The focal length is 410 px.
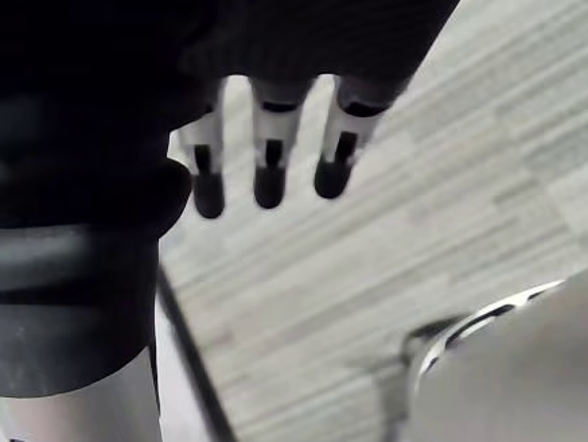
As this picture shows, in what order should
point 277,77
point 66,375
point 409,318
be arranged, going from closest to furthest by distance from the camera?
point 66,375 → point 277,77 → point 409,318

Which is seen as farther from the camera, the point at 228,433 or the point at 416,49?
the point at 228,433

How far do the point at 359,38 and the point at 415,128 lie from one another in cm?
52.3

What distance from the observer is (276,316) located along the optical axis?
566 millimetres

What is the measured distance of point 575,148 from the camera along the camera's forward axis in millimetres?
506

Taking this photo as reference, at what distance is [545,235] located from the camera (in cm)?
48.9

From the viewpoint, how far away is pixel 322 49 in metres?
0.078

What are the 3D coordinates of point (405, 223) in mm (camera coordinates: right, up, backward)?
(145, -4, -541)

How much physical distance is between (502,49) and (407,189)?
0.212 metres

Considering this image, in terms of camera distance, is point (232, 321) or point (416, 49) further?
point (232, 321)

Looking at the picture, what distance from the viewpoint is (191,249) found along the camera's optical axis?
2.081ft

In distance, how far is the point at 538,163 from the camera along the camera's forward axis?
1.685 feet

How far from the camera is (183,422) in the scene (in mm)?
519

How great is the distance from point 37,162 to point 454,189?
541 millimetres

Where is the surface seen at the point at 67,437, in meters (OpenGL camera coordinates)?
(-0.036, -0.035, -0.060)

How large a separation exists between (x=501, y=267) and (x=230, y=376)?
0.385 meters

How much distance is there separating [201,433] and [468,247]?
17.22 inches

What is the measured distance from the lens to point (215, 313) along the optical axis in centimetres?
59.6

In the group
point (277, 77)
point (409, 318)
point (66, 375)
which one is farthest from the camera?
point (409, 318)

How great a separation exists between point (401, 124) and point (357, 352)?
1.023ft

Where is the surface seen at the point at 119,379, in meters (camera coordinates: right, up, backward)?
(-0.029, -0.026, -0.063)

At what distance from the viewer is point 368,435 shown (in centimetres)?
49.1

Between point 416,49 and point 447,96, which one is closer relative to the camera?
point 416,49
